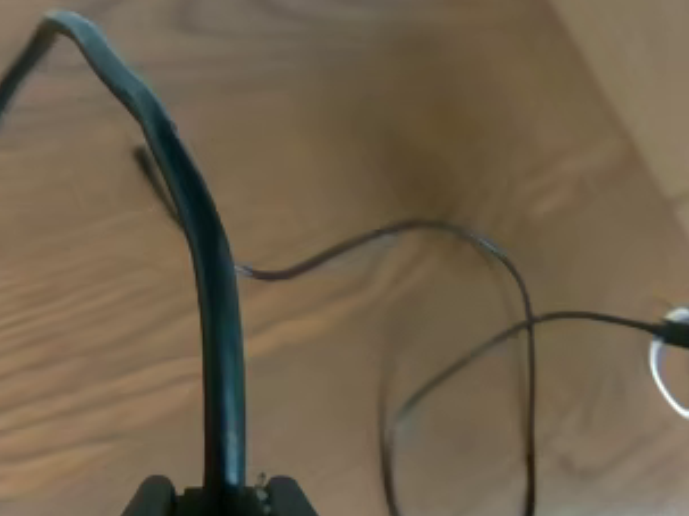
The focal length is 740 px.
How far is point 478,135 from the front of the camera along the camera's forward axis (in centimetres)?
74.2

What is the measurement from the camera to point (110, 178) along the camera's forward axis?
46.3 centimetres

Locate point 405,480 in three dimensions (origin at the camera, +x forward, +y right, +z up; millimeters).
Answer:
(529, 41, -156)

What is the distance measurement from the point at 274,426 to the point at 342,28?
374mm

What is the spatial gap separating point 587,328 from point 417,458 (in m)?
0.271

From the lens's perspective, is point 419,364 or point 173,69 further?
point 419,364

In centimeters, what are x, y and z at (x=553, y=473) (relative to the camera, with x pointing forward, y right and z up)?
(62.9, 16.5, -17.4)

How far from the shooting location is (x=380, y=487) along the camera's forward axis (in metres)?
0.512

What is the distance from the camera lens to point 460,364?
1.991 ft

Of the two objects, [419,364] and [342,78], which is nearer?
[419,364]

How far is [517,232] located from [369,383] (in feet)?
0.841

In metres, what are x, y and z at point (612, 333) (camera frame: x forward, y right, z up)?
(0.760, 0.253, -0.072)

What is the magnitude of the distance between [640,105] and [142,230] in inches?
26.53

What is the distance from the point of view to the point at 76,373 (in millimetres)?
402

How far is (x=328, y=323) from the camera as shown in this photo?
535 mm

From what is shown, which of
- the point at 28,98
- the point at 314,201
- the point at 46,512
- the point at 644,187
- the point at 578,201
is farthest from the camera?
the point at 644,187

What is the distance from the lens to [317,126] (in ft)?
1.981

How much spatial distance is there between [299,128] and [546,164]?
31.9 cm

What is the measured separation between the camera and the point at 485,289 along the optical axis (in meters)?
0.661

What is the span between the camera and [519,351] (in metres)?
0.660

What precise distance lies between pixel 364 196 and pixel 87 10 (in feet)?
0.843

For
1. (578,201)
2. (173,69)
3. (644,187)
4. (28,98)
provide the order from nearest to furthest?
(28,98) → (173,69) → (578,201) → (644,187)

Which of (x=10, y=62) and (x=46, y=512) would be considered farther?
(x=10, y=62)
